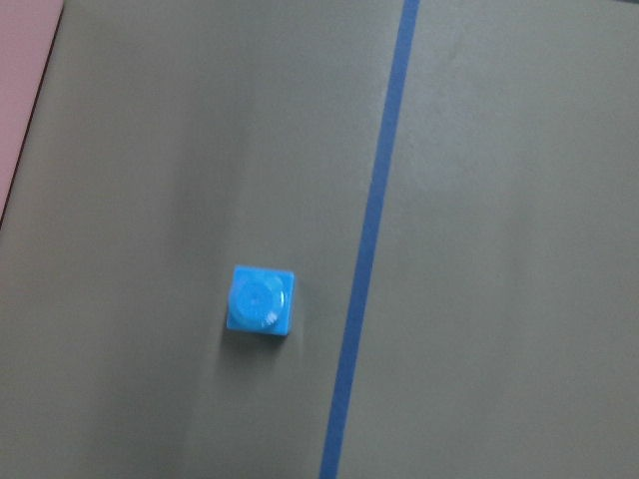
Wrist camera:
Query: Range to point (212, 191)? Use a full sentence.
Result: From the viewpoint of this photo, point (212, 191) is 10.6 inches away.
Query: Given 5 inches, is point (554, 295) nearer the camera than that? True or false?
Result: False.
Query: Estimate the true distance between point (212, 191) and point (624, 410). Use a full sentence.
Result: In the real scene, point (212, 191) and point (624, 410) are separated by 10.2 inches, point to point.
Query: please estimate depth for point (14, 415)
Use a full sentence.
Result: The estimated depth of point (14, 415) from the camera is 9.9 inches.
Query: How much is the distance from point (468, 346) to point (14, 415)? Use a full sentence.
Result: Point (468, 346) and point (14, 415) are 9.9 inches apart.
Query: How far does the camera sit from point (468, 346)? Use a full sentence.
Result: The depth of point (468, 346) is 10.0 inches.
Query: How far apart are point (554, 295) and point (402, 383) in real space, point to point? Use a full sentence.
Result: The distance separating point (554, 295) and point (402, 383) is roughly 3.9 inches.
